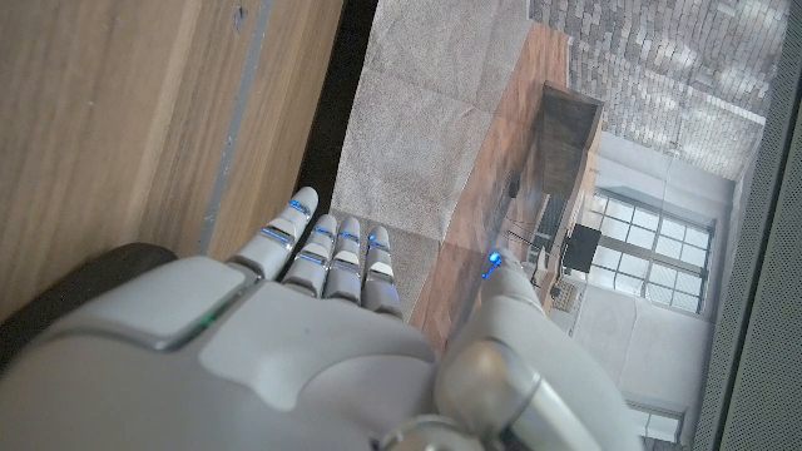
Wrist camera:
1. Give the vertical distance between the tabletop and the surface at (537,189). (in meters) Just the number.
0.403
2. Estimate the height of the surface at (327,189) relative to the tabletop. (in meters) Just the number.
0.054
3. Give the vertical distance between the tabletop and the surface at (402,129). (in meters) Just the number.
0.147
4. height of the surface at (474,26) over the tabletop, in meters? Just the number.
0.219
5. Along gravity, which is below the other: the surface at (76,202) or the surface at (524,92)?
surface at (76,202)
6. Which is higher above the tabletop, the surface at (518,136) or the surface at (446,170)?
surface at (518,136)
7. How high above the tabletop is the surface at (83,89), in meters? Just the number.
0.000
